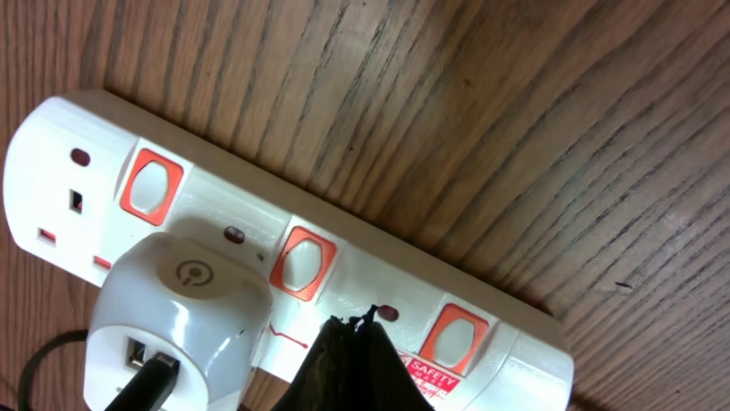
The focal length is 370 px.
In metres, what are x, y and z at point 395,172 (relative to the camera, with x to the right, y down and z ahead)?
(0.011, -0.010, 0.124)

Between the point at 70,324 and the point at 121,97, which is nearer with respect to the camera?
the point at 121,97

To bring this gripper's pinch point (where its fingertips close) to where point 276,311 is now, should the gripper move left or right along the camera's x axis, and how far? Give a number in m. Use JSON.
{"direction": "left", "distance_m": 0.029}

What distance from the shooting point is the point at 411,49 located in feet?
0.35

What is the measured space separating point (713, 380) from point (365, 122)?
15.6 centimetres

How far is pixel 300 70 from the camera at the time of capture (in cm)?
11.6

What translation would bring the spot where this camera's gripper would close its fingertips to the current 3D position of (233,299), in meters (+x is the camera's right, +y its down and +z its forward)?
(-0.034, -0.009, 0.004)

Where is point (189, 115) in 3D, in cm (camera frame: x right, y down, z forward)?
(-6.1, -3.1, 13.0)

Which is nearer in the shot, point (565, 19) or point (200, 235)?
point (565, 19)

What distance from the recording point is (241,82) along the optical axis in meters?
0.12

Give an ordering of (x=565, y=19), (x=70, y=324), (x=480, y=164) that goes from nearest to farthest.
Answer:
(x=565, y=19)
(x=480, y=164)
(x=70, y=324)

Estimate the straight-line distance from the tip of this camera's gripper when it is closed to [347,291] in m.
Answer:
0.03

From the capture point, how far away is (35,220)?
13.0 cm

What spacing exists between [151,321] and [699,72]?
0.15 metres

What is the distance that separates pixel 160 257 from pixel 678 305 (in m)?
0.17

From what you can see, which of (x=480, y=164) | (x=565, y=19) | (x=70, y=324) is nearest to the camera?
(x=565, y=19)

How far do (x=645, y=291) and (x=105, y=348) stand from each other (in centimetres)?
16.8

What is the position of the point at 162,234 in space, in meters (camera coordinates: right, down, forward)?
(-0.059, 0.009, 0.109)

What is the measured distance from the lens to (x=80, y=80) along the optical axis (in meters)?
0.13

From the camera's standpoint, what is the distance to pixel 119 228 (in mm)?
124

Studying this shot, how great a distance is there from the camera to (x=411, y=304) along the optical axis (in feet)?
0.39

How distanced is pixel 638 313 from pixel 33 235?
21.8 centimetres

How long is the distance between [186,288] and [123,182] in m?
0.05

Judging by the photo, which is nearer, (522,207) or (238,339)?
(238,339)

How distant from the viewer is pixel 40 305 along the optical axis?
0.640 ft

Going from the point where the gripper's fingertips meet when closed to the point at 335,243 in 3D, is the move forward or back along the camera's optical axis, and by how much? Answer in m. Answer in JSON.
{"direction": "forward", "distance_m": 0.023}

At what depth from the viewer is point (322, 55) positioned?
11.3cm
